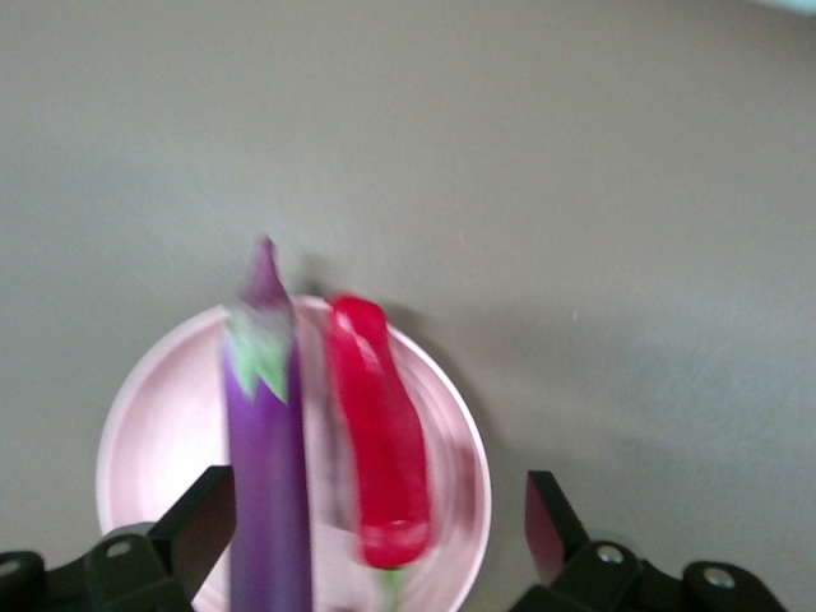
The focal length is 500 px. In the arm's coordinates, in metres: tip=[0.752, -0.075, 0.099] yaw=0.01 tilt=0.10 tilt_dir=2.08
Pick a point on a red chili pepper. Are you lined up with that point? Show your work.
Red chili pepper: at (372, 400)
Where the gripper would land: (394, 453)
Gap right in the image ≈ -0.009 m
Gap up in the image ≈ 0.024 m
Image right, in the arm's axes = (cos(yaw), sin(yaw)) = (cos(0.01), sin(0.01)) = (1.000, 0.010)
Image up, in the arm's axes = (-sin(yaw), cos(yaw)) = (-0.010, 1.000)
Move = gap right × image right + gap up × image up = -0.009 × (1.000, 0.010) + 0.024 × (-0.010, 1.000) = (-0.009, 0.024) m
New position = tip + move = (0.752, -0.075) + (-0.009, 0.024) = (0.743, -0.051) m
Length of the move = √((-0.009)² + 0.024²) = 0.026 m
Lined up (within 0.02 m)? 0.026 ≥ 0.02, so no
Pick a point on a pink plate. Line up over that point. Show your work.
Pink plate: at (162, 434)
Where the gripper would land: (394, 453)
Gap right in the image ≈ -0.129 m
Gap up in the image ≈ -0.001 m
Image right, in the arm's axes = (cos(yaw), sin(yaw)) = (cos(0.01), sin(0.01)) = (1.000, 0.010)
Image up, in the arm's axes = (-sin(yaw), cos(yaw)) = (-0.010, 1.000)
Move = gap right × image right + gap up × image up = -0.129 × (1.000, 0.010) + (-0.001) × (-0.010, 1.000) = (-0.129, -0.002) m
New position = tip + move = (0.752, -0.075) + (-0.129, -0.002) = (0.623, -0.077) m
Length of the move = √((-0.129)² + (-0.002)²) = 0.129 m
Lined up before the move (within 0.02 m)? 0.129 ≥ 0.02, so no
